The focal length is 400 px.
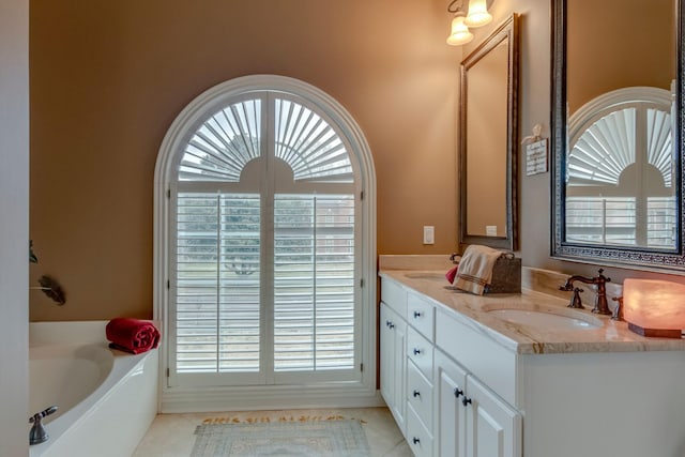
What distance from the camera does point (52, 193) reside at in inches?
97.3

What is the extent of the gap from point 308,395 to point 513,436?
5.77 feet

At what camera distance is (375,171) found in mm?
2656

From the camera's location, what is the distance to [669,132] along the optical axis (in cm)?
126

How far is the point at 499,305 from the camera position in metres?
1.59

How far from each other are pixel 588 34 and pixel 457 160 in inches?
45.8

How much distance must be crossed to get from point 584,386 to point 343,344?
1.72 m

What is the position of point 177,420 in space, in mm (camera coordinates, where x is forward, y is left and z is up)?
(2455, 1017, -1178)

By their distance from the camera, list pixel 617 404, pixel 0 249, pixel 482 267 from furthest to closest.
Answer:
pixel 482 267 > pixel 617 404 > pixel 0 249

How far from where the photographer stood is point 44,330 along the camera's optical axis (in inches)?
97.2

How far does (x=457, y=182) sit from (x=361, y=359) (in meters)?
1.36

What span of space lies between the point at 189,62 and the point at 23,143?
2101 millimetres

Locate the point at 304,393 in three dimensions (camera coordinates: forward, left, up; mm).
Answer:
(2609, 248, -1078)

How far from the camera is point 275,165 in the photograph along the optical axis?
2574mm

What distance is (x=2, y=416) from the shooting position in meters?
0.65

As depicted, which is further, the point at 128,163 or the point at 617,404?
the point at 128,163

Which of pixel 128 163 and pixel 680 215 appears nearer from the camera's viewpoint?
pixel 680 215

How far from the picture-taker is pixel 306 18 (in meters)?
2.62

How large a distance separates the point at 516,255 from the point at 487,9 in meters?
1.47

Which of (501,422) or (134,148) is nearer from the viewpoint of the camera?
(501,422)

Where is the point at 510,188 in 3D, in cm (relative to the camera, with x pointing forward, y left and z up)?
(211, -89, 21)

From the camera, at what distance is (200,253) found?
2.52 m

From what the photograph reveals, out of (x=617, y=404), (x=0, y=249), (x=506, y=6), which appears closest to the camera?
(x=0, y=249)
